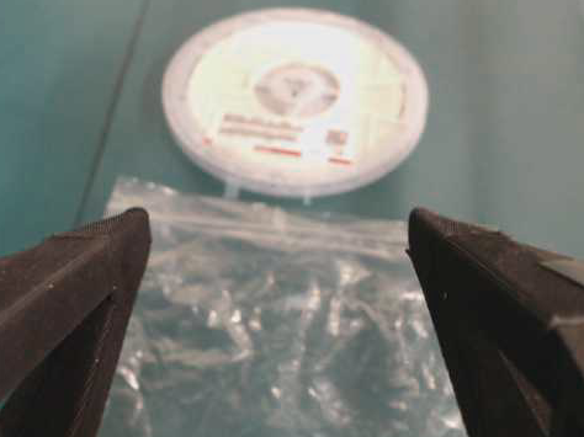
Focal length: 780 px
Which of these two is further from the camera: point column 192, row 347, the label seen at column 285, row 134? The label seen at column 285, row 134
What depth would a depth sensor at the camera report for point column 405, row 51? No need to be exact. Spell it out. Fifty-four centimetres
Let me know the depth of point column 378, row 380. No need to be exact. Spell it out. Thirty-nine centimetres
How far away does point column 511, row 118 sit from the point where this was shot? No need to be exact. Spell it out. Fifty-one centimetres
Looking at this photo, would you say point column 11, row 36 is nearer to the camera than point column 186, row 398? Nope
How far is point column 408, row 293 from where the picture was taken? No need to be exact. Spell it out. Forty-two centimetres
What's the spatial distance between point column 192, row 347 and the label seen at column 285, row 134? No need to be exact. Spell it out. Fifteen centimetres
